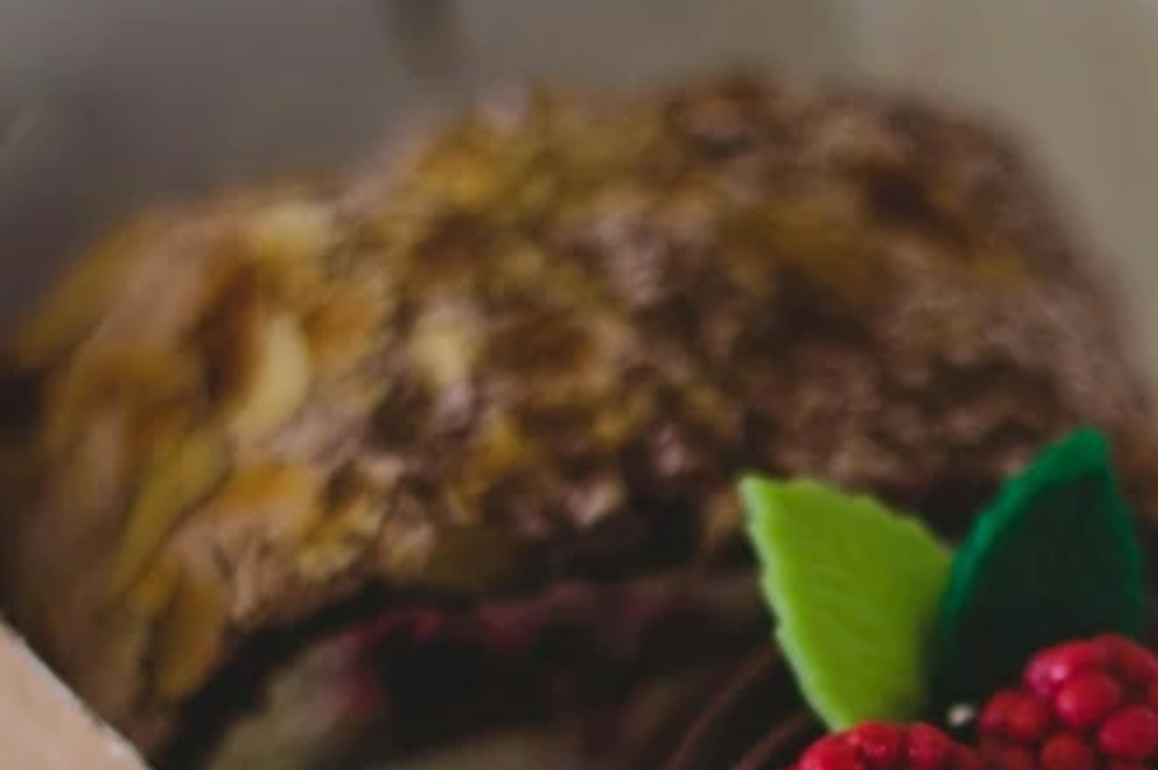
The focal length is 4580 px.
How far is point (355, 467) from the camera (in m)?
0.377
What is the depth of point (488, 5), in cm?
46.2
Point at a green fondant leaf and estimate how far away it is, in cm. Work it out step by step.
Pixel: (1040, 568)
Edge pixels: (946, 701), (1107, 442)
Size in the image = sqrt((1107 - 946)^2 + (701 - 442)^2) = 305 px
True size: about 2.4 cm
Distance from the camera = focal length * true size / size in the image = 4580 * 2.4 / 305 = 36.0 cm
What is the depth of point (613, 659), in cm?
37.7
